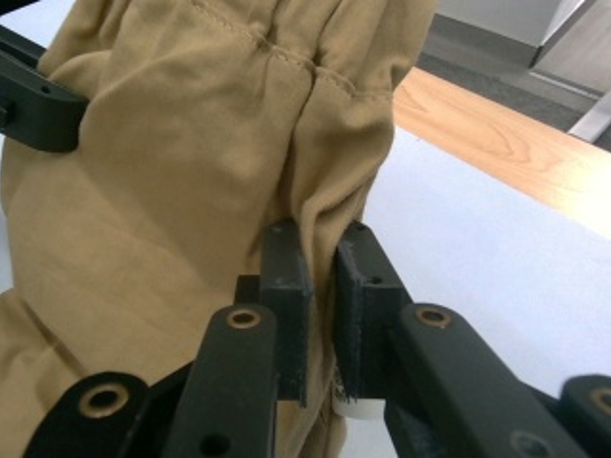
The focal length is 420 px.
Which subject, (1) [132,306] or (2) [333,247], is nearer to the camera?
(2) [333,247]

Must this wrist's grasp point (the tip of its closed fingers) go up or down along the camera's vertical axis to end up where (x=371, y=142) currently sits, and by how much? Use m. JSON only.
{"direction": "up", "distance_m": 0.026}

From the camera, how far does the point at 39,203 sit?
131 mm

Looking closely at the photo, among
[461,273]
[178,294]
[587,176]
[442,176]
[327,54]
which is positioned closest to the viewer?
[327,54]

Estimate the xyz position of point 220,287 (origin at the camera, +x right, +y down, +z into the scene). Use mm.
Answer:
(-24, 16, 115)

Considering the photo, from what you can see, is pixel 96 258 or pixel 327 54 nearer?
pixel 327 54

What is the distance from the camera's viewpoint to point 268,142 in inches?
3.76

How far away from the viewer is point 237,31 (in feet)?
0.31

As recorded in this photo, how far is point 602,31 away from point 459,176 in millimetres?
1695

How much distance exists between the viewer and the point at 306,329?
0.252ft

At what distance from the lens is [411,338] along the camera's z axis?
0.07 m

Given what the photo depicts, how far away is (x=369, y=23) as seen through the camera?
0.09 metres

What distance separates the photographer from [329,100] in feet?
0.30

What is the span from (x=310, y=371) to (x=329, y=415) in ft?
0.07

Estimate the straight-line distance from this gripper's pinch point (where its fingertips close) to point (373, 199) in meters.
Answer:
0.14

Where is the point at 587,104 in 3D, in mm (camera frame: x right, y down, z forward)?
(861, -384, 1333)

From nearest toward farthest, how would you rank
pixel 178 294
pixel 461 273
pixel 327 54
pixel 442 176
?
1. pixel 327 54
2. pixel 178 294
3. pixel 461 273
4. pixel 442 176

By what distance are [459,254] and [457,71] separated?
1382mm

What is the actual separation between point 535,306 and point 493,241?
4.0 centimetres

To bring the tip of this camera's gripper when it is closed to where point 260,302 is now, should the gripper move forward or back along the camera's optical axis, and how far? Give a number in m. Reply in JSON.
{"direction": "back", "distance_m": 0.037}

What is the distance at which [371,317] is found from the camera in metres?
0.08

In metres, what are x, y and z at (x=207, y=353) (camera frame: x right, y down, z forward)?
(-0.014, 0.018, 0.059)

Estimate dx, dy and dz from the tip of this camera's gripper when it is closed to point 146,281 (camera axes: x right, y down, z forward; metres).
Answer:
(-0.049, 0.010, 0.011)

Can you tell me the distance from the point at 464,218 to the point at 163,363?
0.18 metres

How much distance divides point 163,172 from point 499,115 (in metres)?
0.30

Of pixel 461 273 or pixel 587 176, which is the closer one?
pixel 461 273

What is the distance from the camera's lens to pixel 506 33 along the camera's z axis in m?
1.44
